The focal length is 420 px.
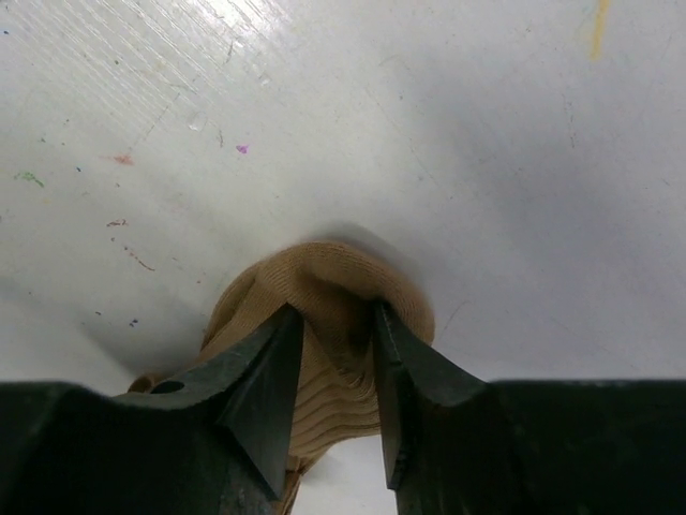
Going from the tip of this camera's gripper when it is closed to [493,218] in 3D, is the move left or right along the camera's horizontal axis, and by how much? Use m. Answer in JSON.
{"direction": "right", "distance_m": 0.047}

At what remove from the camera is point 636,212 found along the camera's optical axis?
11.6cm

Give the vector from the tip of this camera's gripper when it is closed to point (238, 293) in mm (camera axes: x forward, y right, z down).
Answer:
(6, -36, -4)

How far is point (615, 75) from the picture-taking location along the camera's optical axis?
0.319 feet

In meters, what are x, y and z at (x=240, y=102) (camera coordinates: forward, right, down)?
(0.116, -0.031, -0.042)

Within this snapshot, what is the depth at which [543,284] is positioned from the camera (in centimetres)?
13.5

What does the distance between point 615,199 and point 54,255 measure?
0.20m

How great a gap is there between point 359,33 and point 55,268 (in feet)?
0.50

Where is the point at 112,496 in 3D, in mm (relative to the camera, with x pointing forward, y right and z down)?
(45, -26, 26)

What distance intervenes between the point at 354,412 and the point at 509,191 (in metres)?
0.11

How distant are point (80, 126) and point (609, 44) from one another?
0.480ft

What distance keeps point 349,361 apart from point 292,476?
0.339 ft

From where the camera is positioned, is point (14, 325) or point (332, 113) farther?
point (14, 325)

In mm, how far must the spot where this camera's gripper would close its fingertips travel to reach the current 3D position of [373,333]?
16

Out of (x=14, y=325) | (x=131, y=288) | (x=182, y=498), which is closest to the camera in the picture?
(x=182, y=498)

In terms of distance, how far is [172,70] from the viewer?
11.4cm

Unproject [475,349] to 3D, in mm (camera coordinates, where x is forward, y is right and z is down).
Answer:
(156, 46, 35)

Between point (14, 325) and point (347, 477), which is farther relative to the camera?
point (347, 477)

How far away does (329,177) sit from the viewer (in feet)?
0.41

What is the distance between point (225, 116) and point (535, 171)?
0.287 ft

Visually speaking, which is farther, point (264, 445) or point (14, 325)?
point (14, 325)

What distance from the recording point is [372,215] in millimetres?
130

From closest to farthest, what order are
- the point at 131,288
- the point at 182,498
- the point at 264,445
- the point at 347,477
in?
the point at 182,498
the point at 264,445
the point at 131,288
the point at 347,477

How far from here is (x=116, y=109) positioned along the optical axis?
0.12 metres

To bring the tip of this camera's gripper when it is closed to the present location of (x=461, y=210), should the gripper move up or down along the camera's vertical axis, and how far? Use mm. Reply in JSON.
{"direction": "up", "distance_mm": 32}

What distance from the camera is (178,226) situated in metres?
0.15

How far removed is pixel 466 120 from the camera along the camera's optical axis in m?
0.11
